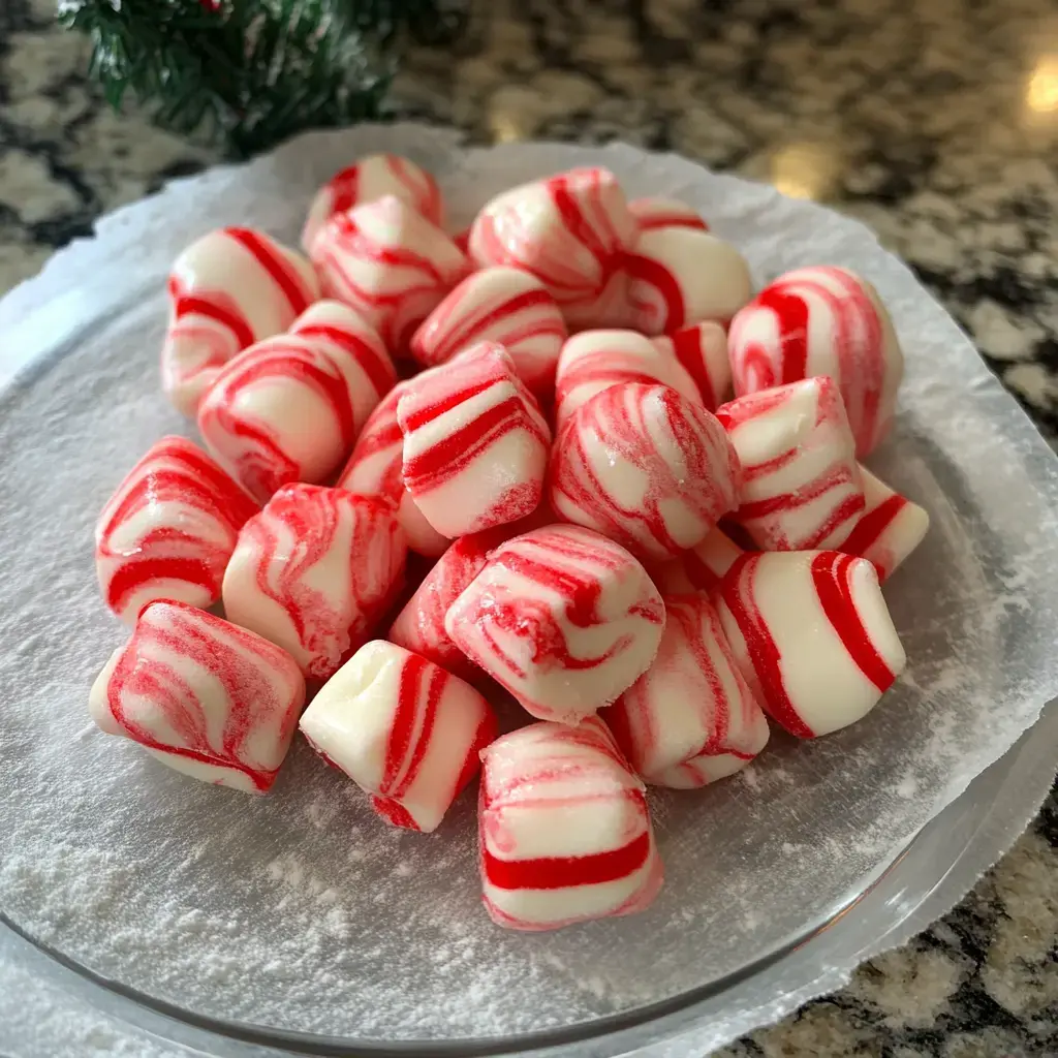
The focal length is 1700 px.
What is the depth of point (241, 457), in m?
0.23
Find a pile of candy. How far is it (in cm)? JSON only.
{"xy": [503, 518], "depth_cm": 20.7}
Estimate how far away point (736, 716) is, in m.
0.20
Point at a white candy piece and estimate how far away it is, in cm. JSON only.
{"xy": [563, 829], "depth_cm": 18.8}
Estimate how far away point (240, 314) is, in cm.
24.3
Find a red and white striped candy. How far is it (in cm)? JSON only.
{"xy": [201, 697], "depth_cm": 20.0}
